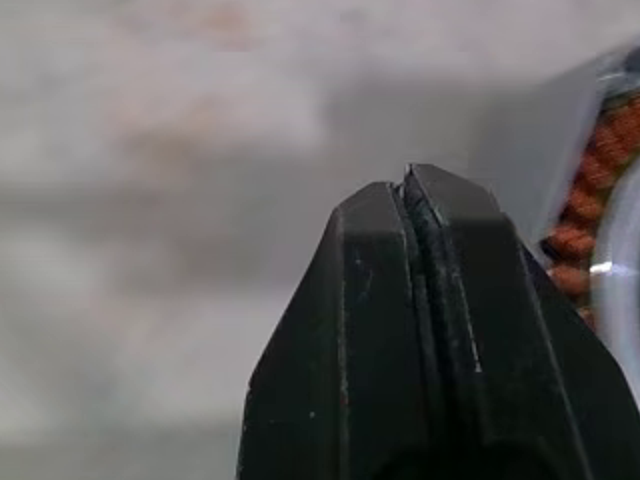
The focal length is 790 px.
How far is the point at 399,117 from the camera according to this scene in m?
0.14

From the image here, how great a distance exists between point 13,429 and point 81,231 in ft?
0.09

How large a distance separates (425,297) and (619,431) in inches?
0.78

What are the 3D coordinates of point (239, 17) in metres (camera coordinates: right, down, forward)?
(-0.013, -0.036, 0.125)

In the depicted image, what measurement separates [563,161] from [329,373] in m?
0.07

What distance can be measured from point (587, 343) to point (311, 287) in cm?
2.5

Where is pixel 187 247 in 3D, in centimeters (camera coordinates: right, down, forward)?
(-2.0, 0.1, 12.0)

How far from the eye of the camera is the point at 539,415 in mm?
61

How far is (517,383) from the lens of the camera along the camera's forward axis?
63mm

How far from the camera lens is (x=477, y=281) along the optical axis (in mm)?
71

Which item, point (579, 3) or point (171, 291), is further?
point (579, 3)

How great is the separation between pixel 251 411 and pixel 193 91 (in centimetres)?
6.8

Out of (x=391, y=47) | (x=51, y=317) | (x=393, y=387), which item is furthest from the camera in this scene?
(x=391, y=47)

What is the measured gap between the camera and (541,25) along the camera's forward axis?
6.09 inches

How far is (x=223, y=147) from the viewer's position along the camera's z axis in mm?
123

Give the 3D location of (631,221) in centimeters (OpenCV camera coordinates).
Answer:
(4.7, -0.3, 11.8)

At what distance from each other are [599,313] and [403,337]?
2.34 inches

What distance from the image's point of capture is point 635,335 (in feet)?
0.38

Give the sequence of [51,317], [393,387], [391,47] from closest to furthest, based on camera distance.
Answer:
[393,387], [51,317], [391,47]

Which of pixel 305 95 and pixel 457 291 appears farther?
pixel 305 95

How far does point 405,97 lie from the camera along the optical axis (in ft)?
0.45

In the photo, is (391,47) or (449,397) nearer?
(449,397)

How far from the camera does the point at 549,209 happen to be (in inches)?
4.62
